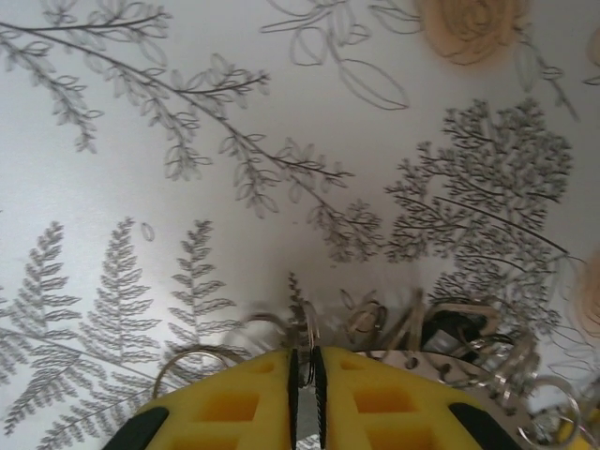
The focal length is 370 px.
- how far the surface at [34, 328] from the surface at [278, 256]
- About 7.1 centimeters.
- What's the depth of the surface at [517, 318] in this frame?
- Estimated at 11.9 centimeters.
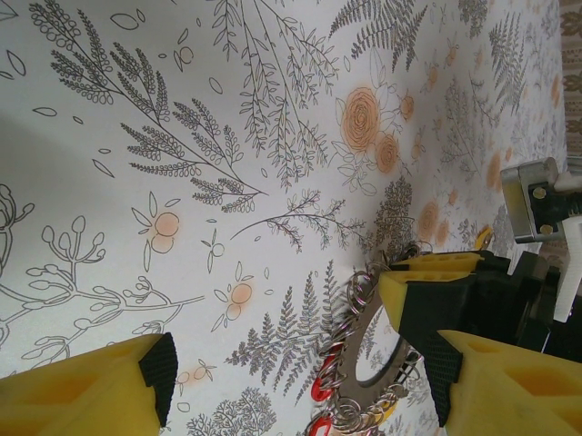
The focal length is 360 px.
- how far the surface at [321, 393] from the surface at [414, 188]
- About 17.7 centimeters.
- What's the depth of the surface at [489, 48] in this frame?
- Estimated at 34.6 centimeters.
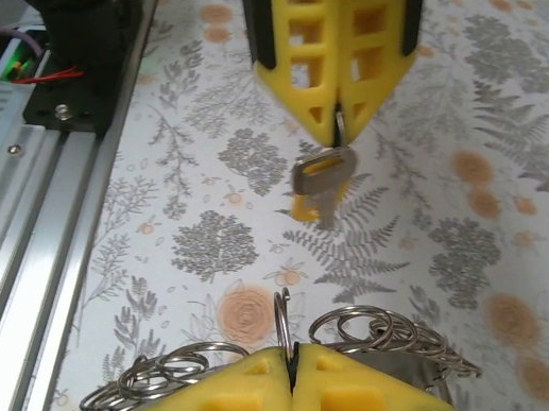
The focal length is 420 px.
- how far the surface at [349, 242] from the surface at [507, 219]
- About 14.7 centimeters.
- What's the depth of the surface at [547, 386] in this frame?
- Estimated at 27.5 centimeters.
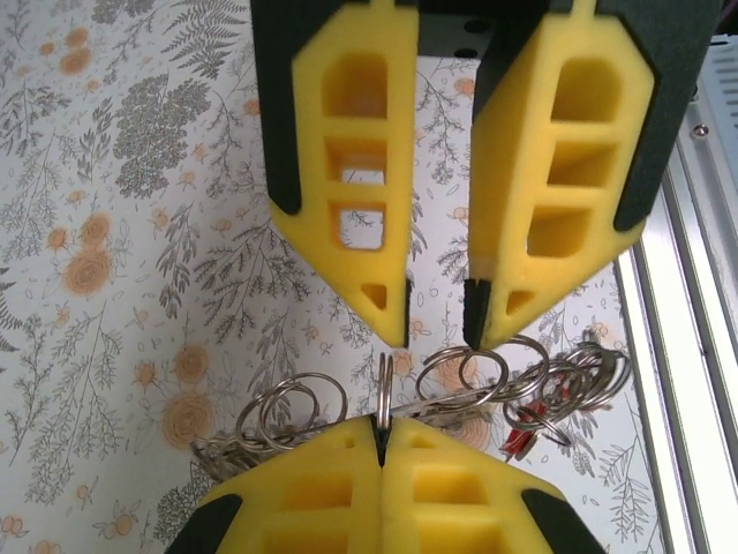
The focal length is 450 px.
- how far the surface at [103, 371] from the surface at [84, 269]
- About 10.1 centimeters.
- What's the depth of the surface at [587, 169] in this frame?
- Estimated at 8.1 centimeters.
